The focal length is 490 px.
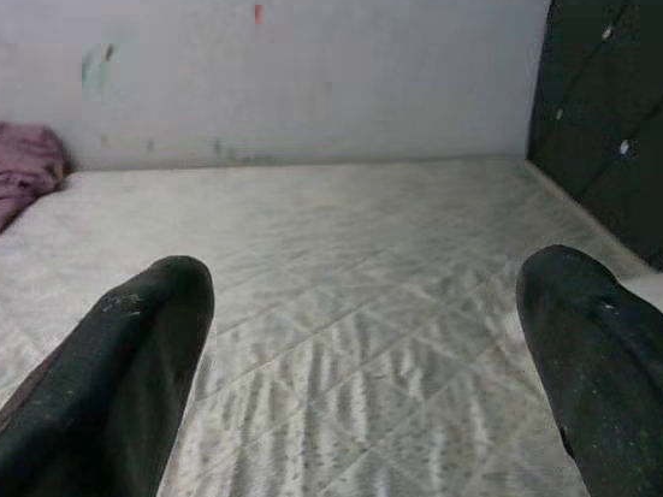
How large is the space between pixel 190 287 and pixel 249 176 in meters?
1.161

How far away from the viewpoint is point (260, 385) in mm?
605

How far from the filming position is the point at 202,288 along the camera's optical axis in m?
0.099

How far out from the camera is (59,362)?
0.213 feet

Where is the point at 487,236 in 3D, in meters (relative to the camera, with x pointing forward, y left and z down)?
(0.911, -0.293, -0.022)

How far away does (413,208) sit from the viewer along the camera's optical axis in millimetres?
1022

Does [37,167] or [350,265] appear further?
[37,167]

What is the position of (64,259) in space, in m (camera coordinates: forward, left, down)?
(0.906, 0.492, 0.020)

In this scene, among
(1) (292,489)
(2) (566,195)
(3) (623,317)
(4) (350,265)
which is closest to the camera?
(3) (623,317)

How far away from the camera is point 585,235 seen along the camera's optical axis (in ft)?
2.949

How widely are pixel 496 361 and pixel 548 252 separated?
582 mm

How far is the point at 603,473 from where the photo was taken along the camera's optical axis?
0.072 m

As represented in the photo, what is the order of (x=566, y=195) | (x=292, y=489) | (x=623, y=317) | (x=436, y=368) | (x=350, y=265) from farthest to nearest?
(x=566, y=195) > (x=350, y=265) > (x=436, y=368) > (x=292, y=489) > (x=623, y=317)

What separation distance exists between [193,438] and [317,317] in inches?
9.88

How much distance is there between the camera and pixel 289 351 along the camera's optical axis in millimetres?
657

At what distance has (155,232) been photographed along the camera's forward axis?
3.203 feet

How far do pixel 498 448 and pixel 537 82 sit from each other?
959 mm

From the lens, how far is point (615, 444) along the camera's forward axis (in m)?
0.069

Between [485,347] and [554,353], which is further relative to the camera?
[485,347]

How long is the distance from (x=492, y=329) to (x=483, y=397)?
13.3 centimetres

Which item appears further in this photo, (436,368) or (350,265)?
(350,265)

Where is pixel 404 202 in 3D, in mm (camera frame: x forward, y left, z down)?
(1052, -159, -98)

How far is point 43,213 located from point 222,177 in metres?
0.402
